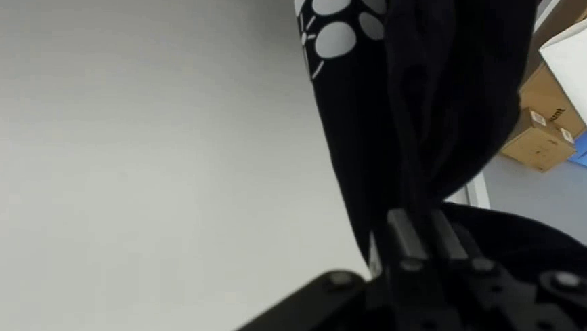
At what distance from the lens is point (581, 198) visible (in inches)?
40.01

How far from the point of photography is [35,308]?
2.343 ft

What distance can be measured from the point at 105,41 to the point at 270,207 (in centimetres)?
47.4

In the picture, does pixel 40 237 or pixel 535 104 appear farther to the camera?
pixel 535 104

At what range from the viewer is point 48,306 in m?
0.720

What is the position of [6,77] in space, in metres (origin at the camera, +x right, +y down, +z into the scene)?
(-0.504, -0.153, 0.917)

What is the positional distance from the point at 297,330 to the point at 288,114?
933 mm

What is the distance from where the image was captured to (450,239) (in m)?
0.143

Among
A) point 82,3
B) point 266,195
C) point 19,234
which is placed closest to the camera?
point 19,234

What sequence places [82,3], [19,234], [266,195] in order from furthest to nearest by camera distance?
[82,3], [266,195], [19,234]

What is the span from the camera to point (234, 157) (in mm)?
933

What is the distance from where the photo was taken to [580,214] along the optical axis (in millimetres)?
987

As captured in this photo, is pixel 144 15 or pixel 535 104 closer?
pixel 535 104

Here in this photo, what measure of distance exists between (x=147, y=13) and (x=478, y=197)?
2.565 feet

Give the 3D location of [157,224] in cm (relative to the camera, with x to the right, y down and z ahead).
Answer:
(-22.2, 9.6, 82.4)

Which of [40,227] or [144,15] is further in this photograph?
[144,15]

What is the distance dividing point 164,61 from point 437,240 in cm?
95.9

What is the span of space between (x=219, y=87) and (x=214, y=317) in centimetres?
46.8

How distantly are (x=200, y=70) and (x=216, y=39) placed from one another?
104mm

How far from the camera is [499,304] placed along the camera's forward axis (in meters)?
0.103

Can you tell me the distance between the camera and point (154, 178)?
34.26 inches

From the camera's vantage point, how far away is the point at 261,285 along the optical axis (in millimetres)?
805

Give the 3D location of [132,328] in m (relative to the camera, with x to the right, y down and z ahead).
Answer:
(-0.233, 0.237, 0.726)
